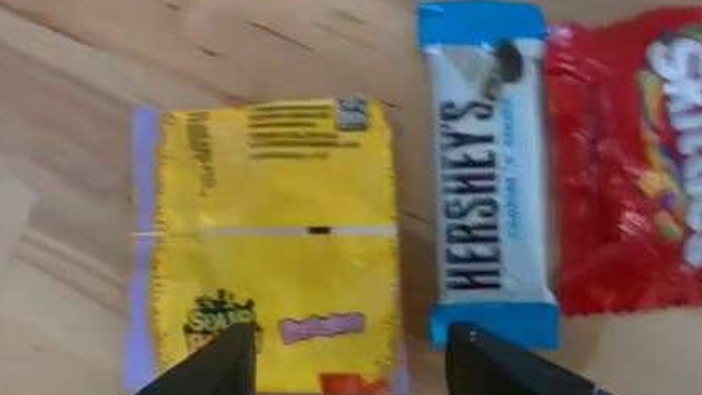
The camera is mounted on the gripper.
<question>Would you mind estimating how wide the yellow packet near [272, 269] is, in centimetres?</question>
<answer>~7.7cm</answer>
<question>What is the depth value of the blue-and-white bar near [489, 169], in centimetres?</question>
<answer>~14.6cm</answer>
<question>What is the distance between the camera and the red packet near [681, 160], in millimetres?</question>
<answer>~138mm</answer>
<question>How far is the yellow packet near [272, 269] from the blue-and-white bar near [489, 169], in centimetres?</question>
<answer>~6.5cm</answer>
